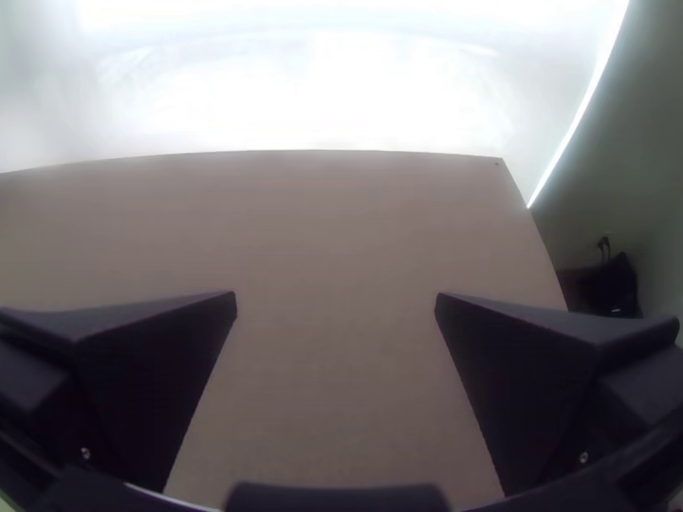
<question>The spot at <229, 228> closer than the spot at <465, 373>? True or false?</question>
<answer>False.</answer>
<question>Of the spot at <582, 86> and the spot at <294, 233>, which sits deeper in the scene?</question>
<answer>The spot at <582, 86>.</answer>
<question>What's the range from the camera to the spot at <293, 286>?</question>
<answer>37.4 cm.</answer>
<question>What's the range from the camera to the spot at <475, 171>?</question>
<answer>49.7 cm.</answer>
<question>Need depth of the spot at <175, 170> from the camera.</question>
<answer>47.0 cm.</answer>
